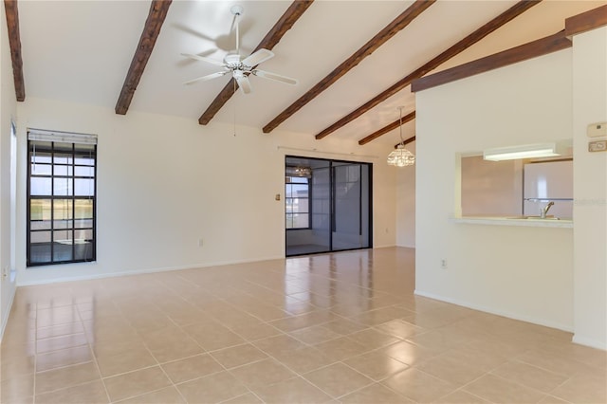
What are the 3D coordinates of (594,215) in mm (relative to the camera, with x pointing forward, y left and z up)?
(2945, -2416, -114)

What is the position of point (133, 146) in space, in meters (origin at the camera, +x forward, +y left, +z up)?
(5.79, 2.78, 0.91)

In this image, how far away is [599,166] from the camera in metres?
2.91

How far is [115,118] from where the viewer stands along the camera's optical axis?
5633mm

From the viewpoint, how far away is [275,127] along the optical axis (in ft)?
23.2

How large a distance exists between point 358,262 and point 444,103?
370cm

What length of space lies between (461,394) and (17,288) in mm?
5505

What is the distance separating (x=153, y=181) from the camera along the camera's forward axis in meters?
5.95

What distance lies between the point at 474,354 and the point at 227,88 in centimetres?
454

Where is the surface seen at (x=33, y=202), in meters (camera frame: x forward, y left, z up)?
(5.07, 3.86, -0.01)

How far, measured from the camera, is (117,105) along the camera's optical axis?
17.8ft

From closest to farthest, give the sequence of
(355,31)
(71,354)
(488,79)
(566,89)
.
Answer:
(71,354)
(566,89)
(488,79)
(355,31)

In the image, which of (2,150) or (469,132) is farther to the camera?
(469,132)

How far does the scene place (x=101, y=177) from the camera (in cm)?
552

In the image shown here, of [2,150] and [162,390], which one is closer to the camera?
[162,390]

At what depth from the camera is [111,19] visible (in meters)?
3.85

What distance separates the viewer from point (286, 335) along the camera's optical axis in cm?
317

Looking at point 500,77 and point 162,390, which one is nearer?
point 162,390

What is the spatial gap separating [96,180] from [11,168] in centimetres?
125

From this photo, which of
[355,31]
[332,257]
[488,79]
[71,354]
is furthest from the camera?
[332,257]

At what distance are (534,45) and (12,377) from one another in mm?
5112

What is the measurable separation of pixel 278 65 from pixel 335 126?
8.73 ft

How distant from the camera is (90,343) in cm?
297
